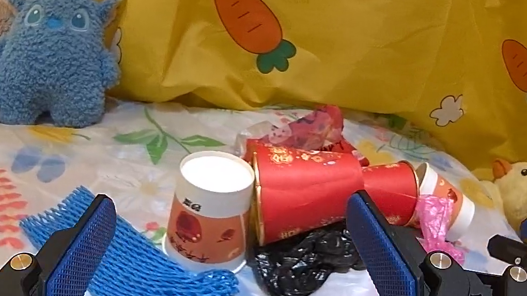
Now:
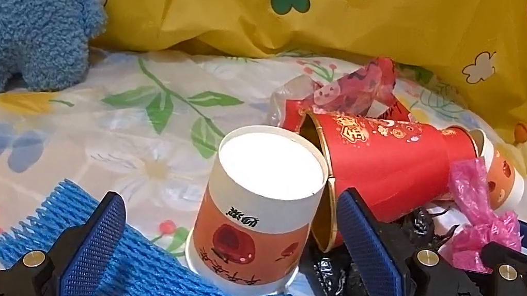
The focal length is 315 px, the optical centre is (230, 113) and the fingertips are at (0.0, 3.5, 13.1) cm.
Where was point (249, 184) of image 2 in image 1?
[196, 183]
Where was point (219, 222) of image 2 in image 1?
[179, 211]
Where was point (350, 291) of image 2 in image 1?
[281, 279]
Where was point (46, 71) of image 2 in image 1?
[70, 112]
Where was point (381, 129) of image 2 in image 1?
[304, 155]
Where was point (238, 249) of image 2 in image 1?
[190, 230]
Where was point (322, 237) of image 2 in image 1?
[258, 234]
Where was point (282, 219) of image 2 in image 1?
[218, 207]
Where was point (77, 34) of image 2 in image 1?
[96, 84]
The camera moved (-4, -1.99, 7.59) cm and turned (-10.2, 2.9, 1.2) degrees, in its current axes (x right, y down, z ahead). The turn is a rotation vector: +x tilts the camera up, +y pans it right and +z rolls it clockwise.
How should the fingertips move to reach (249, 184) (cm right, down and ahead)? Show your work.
In image 1: (196, 183)
Lens distortion: small
With the camera's turn undone = (196, 183) rotated by (10.2, -2.9, -1.2) degrees = (182, 127)
Shift in x = 182 - 249 = -67 px
Pixels from centre = 182 - 230 = -48 px
Depth = (focal length * move right - pixels from centre * move ahead) / shift = (315 * (-4) - (-48) * 7.59) / (-67) = (-1260 - (-364.32)) / (-67) = -895.68 / (-67) = 13.4 cm
Right of the camera = (x - centre x) * depth / focal length = (249 - 230) * 13.4 / 315 = 0.8 cm
Down from the camera = (y - centre y) * depth / focal length = (184 - 113) * 13.4 / 315 = 3.0 cm
Offset = (right, down, depth) - fingertips = (0.8, 3.0, 13.4) - (0.0, 3.5, 13.1) = (0.8, -0.5, 0.3) cm
Between the fingers? yes
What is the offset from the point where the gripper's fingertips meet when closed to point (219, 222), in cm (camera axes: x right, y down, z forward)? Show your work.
In image 1: (179, 211)
Lens distortion: small
With the camera's turn undone = (179, 211) rotated by (10.2, -2.9, -1.2) degrees = (166, 154)
Shift in y = 154 - 222 = -68 px
Pixels from centre = 154 - 113 = 41 px
Depth = (focal length * move down - pixels from centre * move ahead) / shift = (315 * (-1.99) - 41 * 7.59) / (-68) = (-626.85 - 311.19) / (-68) = -938.04 / (-68) = 13.8 cm
Right of the camera ~ -0.5 cm
Down from the camera ~ 5.0 cm
Offset = (right, down, depth) - fingertips = (-0.5, 5.0, 13.8) - (0.0, 3.5, 13.1) = (-0.5, 1.5, 0.7) cm
Between the fingers? maybe
